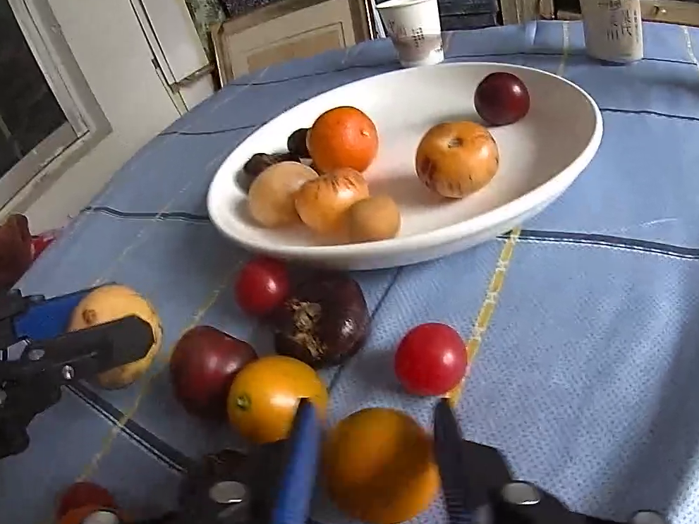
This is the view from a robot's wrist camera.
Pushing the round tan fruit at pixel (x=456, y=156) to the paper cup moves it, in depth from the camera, farther
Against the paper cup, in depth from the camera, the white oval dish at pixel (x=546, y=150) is closer.
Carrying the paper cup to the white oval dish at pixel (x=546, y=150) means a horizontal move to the right in the frame.
